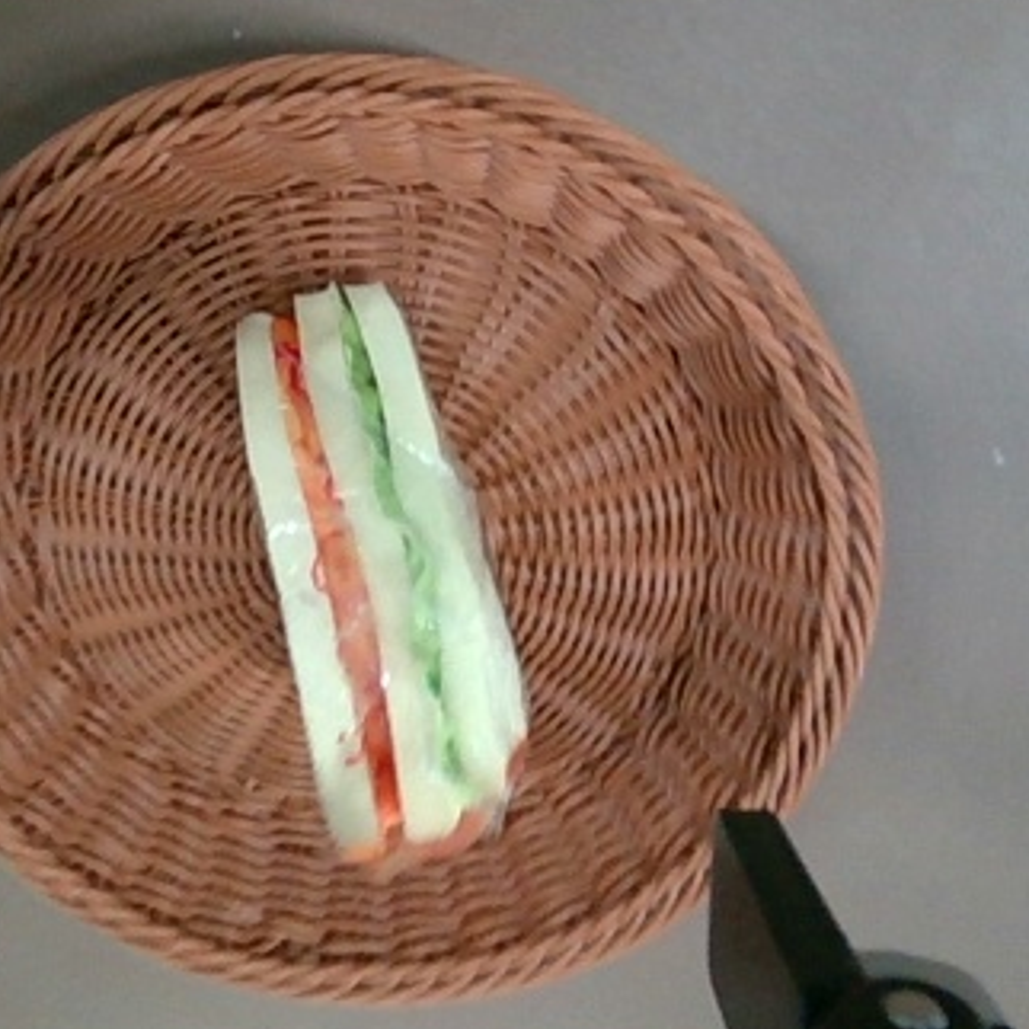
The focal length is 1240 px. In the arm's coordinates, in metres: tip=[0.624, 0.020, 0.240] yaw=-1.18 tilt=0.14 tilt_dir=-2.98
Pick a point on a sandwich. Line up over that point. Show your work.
Sandwich: at (388, 589)
Spot straight below the gripper: (420, 432)
Error right in the image: about -0.007 m
Error up in the image: about -0.034 m
Image right, in the arm's axes = (cos(yaw), sin(yaw)) = (cos(-1.18), sin(-1.18)) = (0.381, -0.925)
Image up, in the arm's axes = (-sin(yaw), cos(yaw)) = (0.925, 0.381)
Move = error right * image right + error up * image up = -0.007 * (0.381, -0.925) + (-0.034) * (0.925, 0.381) = (-0.034, -0.006) m
Goal = tip + move = (0.624, 0.020) + (-0.034, -0.006) = (0.590, 0.014) m
Distance to move = sqrt((-0.034)^2 + (-0.006)^2) = 0.035 m
Already lined up (within 0.02 m)? 0.035 >= 0.02, so no
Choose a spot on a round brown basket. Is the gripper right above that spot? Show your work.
Round brown basket: at (52, 548)
Spot straight below the gripper: (420, 432)
Error right in the image: about -0.121 m
Error up in the image: about -0.055 m
Image right, in the arm's axes = (cos(yaw), sin(yaw)) = (cos(-1.18), sin(-1.18)) = (0.381, -0.925)
Image up, in the arm's axes = (-sin(yaw), cos(yaw)) = (0.925, 0.381)
Move = error right * image right + error up * image up = -0.121 * (0.381, -0.925) + (-0.055) * (0.925, 0.381) = (-0.097, 0.091) m
Goal = tip + move = (0.624, 0.020) + (-0.097, 0.091) = (0.527, 0.111) m
Distance to move = sqrt((-0.097)^2 + 0.091^2) = 0.133 m
Lined up (within 0.02 m)? 0.133 >= 0.02, so no
